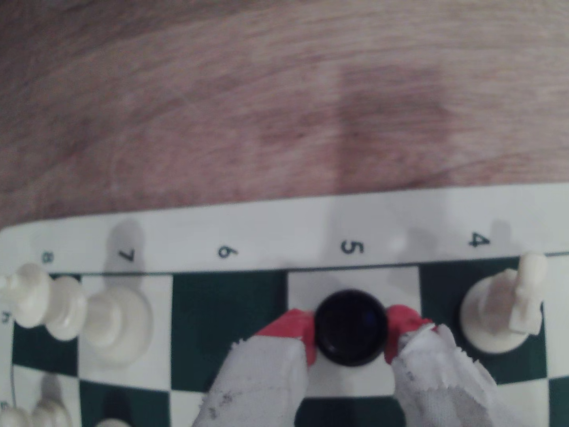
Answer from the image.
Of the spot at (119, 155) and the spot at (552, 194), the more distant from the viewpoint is the spot at (119, 155).
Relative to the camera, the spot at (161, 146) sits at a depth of seventeen centimetres.
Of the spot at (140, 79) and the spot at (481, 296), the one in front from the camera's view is the spot at (481, 296).
